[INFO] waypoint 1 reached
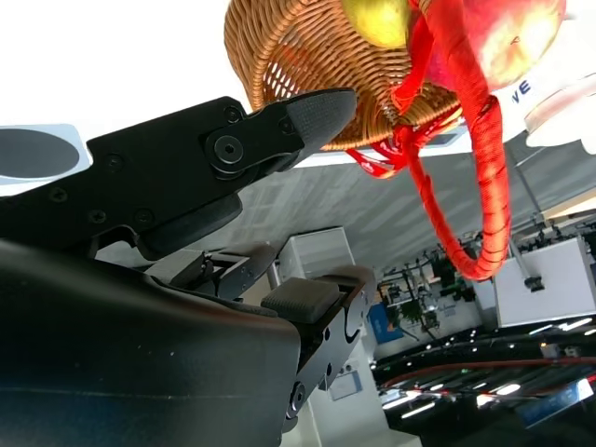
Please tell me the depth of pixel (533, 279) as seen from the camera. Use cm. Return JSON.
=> {"result_cm": 149.5}
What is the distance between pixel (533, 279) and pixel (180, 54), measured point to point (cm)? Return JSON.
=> {"result_cm": 164.2}
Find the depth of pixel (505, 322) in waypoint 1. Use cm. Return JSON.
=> {"result_cm": 156.4}
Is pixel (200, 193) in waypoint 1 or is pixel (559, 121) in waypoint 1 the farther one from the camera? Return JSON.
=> {"result": "pixel (559, 121) in waypoint 1"}
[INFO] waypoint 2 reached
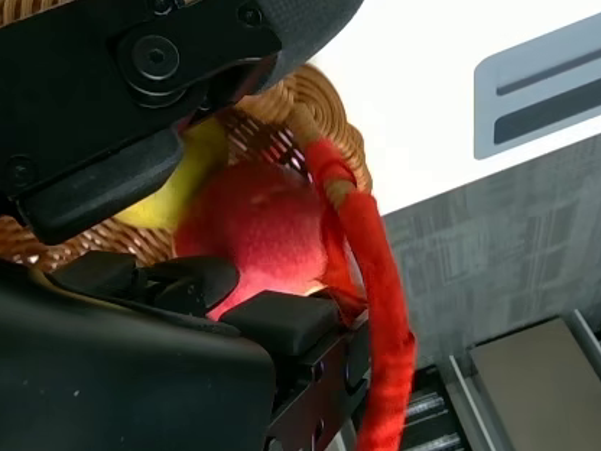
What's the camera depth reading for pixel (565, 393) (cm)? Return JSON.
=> {"result_cm": 302.9}
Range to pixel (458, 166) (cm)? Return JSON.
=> {"result_cm": 40.7}
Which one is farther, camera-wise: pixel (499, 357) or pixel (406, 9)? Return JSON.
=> {"result": "pixel (499, 357)"}
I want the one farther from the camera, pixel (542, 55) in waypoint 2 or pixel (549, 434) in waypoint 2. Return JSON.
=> {"result": "pixel (549, 434) in waypoint 2"}
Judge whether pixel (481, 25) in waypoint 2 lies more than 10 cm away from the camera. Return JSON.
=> {"result": true}
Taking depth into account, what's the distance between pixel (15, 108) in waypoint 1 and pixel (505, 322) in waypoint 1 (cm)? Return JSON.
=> {"result_cm": 176.4}
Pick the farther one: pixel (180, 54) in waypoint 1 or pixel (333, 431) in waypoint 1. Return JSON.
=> {"result": "pixel (333, 431) in waypoint 1"}
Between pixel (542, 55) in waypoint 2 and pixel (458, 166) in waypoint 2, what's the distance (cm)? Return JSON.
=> {"result_cm": 9.5}
